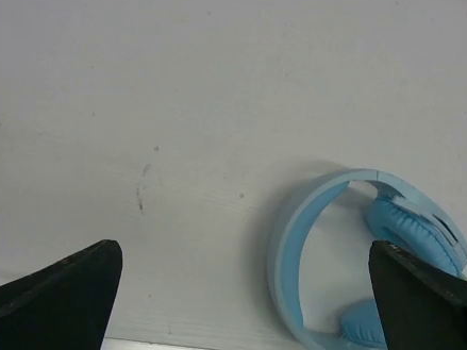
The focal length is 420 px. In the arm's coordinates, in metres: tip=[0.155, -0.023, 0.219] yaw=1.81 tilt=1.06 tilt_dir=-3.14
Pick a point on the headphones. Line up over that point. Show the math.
Headphones: pixel (402, 217)
Where the gripper would land: (152, 253)
Gap right in the image ≈ 0.220 m
Gap up in the image ≈ 0.031 m
Image right, in the arm's axes = (cos(yaw), sin(yaw)) = (cos(1.81), sin(1.81)) = (-0.237, 0.972)
Image up, in the arm's axes = (-sin(yaw), cos(yaw)) = (-0.972, -0.237)
Move = gap right × image right + gap up × image up = 0.220 × (-0.237, 0.972) + 0.031 × (-0.972, -0.237) = (-0.082, 0.206) m
Target = tip + move = (0.155, -0.023) + (-0.082, 0.206) = (0.073, 0.183) m
Distance to move = √((-0.082)² + 0.206²) = 0.222 m
Already lined up (within 0.02 m)? 0.222 ≥ 0.02, so no
